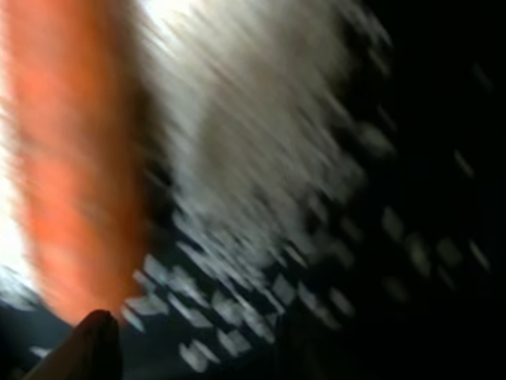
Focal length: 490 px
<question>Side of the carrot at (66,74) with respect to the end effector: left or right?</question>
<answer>left</answer>
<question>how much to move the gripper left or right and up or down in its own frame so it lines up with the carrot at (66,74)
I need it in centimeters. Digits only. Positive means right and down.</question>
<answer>[-2.8, -4.2]</answer>
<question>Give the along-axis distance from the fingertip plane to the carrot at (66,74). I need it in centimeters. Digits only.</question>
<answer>3.7</answer>
